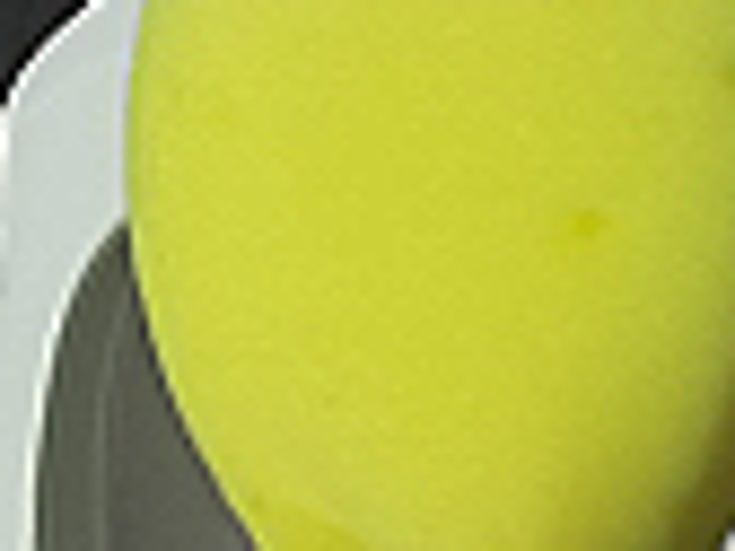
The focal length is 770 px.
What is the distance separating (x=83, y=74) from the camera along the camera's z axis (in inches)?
12.49

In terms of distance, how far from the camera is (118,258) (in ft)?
1.051

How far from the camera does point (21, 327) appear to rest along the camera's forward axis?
0.343 metres

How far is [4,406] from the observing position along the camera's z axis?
1.140 ft

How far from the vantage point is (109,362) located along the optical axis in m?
0.352

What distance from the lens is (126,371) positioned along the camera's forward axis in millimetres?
358

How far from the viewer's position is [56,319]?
1.075 feet

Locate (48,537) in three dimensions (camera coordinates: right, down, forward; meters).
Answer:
(-0.140, 0.115, 0.339)

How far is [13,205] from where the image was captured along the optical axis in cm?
35.2

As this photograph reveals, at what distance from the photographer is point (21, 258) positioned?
34.5cm
